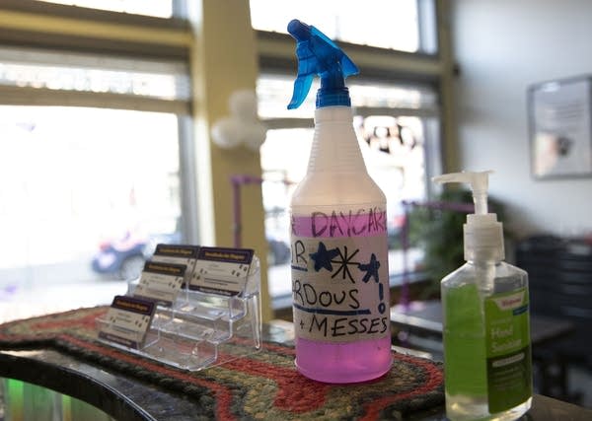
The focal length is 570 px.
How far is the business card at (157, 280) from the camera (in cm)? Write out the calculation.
Edge pixels: (140, 273), (183, 287)
True span ~ 7.2 cm
Span in pixels = sqrt((183 - 140)**2 + (287 - 273)**2) = 45 px
Depth = focal length * true span / span in pixels = 570 * 7.2 / 45 = 91.2 cm
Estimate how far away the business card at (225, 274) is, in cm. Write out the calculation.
Edge pixels: (192, 271), (249, 271)
True span ~ 8.7 cm
Span in pixels = 249 - 192 = 57 px
Depth = focal length * true span / span in pixels = 570 * 8.7 / 57 = 87.0 cm
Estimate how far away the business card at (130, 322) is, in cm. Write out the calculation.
Edge pixels: (135, 296), (118, 345)
True span ~ 8.1 cm
Span in pixels = sqrt((135 - 118)**2 + (345 - 296)**2) = 52 px
Depth = focal length * true span / span in pixels = 570 * 8.1 / 52 = 88.8 cm
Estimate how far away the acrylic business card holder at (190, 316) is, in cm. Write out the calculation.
Edge pixels: (99, 338), (261, 338)
True span ~ 24.4 cm
Span in pixels = 261 - 99 = 162 px
Depth = focal length * true span / span in pixels = 570 * 24.4 / 162 = 85.9 cm
